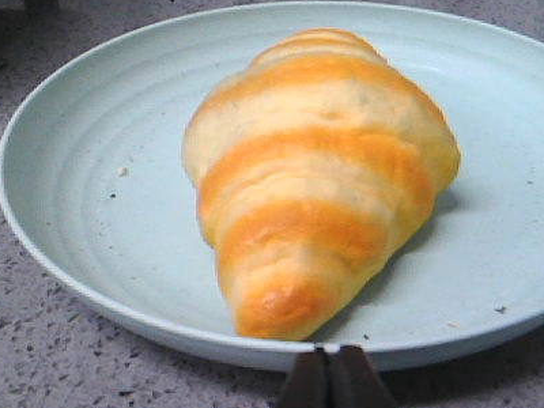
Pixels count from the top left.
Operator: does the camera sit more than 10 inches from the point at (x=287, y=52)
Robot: no
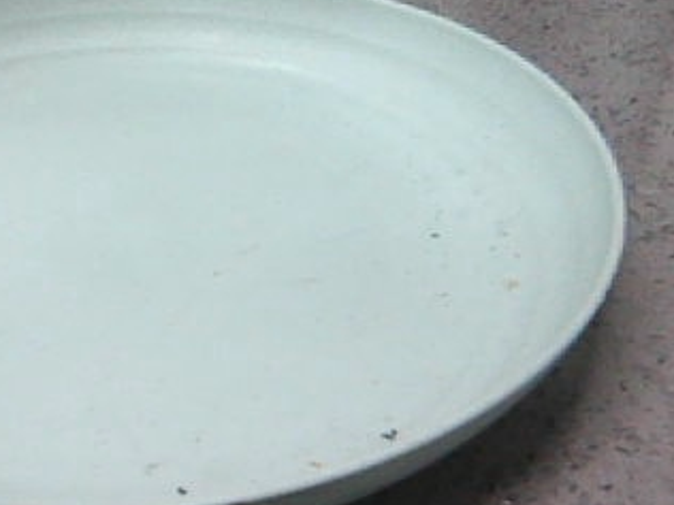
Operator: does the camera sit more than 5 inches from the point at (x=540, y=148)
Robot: yes
